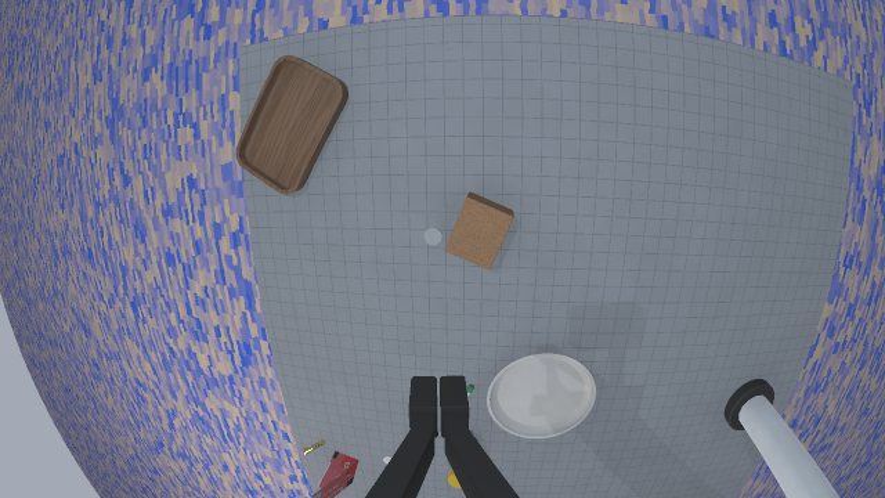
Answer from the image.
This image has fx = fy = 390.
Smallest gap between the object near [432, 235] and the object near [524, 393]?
17 cm

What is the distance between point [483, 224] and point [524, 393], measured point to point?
24 cm

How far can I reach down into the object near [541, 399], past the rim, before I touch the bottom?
1 cm

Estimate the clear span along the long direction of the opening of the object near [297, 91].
14 cm

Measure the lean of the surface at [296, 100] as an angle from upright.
90°

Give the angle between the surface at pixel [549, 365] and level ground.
1°

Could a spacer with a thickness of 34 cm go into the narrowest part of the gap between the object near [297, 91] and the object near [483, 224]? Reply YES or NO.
NO

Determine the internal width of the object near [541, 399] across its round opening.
14 cm

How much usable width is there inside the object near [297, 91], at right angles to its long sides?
9 cm

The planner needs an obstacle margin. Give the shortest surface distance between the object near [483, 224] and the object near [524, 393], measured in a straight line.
13 cm

